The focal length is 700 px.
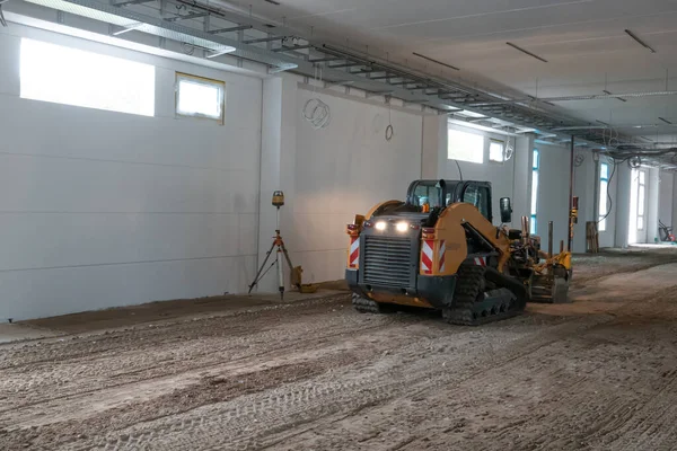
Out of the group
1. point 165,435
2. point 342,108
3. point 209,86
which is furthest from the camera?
point 342,108

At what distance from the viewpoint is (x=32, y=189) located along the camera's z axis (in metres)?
8.71

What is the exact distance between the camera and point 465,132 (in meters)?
18.4

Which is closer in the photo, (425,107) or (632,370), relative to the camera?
(632,370)

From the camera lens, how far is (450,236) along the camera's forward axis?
9156 millimetres

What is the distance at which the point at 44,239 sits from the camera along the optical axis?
8.87 m

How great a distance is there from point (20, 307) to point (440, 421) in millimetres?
5860

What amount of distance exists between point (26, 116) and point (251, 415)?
18.0ft

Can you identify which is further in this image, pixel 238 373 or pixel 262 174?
pixel 262 174

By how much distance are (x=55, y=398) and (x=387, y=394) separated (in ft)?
8.74

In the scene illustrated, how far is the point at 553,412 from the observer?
5.44m

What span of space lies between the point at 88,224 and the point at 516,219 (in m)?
14.0

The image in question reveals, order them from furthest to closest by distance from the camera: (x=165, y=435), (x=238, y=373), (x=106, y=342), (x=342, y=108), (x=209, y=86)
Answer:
(x=342, y=108) → (x=209, y=86) → (x=106, y=342) → (x=238, y=373) → (x=165, y=435)

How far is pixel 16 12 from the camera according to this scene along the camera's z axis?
26.5 feet

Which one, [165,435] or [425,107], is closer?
[165,435]

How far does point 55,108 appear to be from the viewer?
352 inches

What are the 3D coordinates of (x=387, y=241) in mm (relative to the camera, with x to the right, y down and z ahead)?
(655, 218, 9273)

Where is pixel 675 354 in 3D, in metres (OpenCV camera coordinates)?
(3.74, 1.43, 7.71)

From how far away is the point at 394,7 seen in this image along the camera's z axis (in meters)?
9.51

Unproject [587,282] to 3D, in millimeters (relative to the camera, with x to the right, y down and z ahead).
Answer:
(5355, 1227, 14969)

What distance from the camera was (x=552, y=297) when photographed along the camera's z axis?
456 inches

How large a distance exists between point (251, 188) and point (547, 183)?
47.3 feet

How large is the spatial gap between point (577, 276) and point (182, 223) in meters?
9.58
